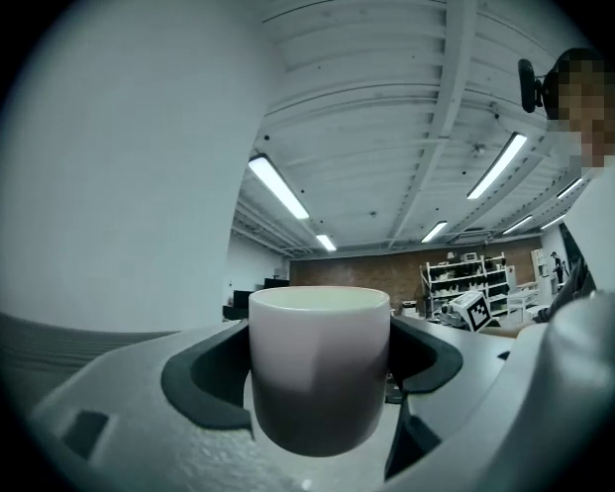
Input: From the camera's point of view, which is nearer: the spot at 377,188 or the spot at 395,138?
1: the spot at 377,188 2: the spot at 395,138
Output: 2
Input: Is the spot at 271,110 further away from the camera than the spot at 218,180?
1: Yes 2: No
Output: 1
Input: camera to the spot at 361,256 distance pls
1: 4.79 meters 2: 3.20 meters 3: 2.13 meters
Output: 1
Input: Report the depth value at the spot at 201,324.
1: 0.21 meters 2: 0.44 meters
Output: 1
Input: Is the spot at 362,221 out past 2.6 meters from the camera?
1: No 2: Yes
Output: 2
